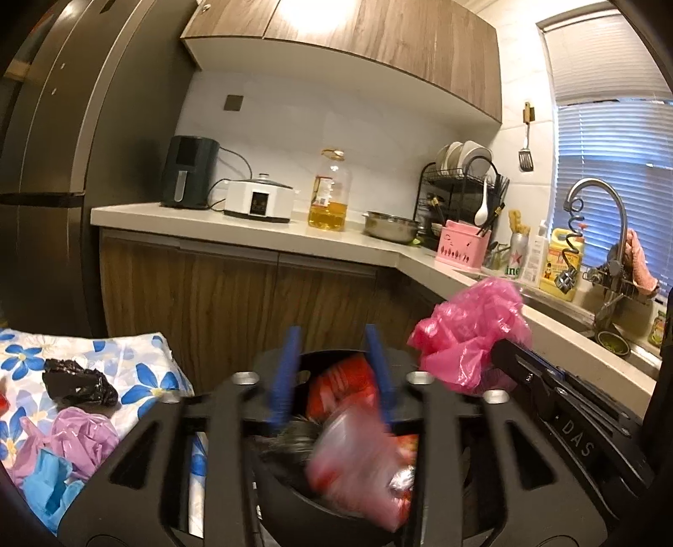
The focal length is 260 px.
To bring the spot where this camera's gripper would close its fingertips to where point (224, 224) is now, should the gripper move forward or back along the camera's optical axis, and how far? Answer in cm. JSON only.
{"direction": "forward", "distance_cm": 49.6}

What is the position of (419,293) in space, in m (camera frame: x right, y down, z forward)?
(0.222, 0.064, 0.637)

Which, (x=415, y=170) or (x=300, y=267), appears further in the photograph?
(x=415, y=170)

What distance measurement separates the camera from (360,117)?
1.150 m

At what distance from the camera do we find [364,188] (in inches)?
49.11

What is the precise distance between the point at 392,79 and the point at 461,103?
13.54 inches

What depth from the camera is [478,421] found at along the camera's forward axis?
6.0 cm

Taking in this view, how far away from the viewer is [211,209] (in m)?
0.988

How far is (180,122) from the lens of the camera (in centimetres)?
95.8

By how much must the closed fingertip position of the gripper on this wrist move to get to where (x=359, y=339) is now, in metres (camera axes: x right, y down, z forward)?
(0.082, 0.197, 0.679)

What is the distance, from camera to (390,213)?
1308 millimetres

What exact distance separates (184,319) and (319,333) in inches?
16.70

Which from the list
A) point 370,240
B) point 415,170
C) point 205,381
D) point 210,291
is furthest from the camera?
point 415,170

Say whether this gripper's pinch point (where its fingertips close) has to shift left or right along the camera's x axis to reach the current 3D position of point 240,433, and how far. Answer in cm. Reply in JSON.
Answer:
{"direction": "left", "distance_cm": 2.3}

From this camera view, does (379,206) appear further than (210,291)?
Yes

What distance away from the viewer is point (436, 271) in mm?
535

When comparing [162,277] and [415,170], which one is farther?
[415,170]

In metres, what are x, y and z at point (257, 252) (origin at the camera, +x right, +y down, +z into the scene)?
(-0.207, -0.044, 0.678)

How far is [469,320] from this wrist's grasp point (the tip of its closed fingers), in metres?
0.094

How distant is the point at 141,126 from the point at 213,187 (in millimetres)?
452

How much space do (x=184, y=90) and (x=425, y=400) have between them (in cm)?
143.3

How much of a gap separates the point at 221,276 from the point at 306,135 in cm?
82.5

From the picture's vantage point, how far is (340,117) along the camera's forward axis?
1131 millimetres

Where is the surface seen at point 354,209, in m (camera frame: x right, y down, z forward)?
(0.106, -0.295, 1.261)

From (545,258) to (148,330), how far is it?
4.439 feet

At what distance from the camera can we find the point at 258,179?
89.4 cm

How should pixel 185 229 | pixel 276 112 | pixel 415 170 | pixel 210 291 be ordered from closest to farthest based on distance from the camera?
pixel 185 229 → pixel 210 291 → pixel 276 112 → pixel 415 170
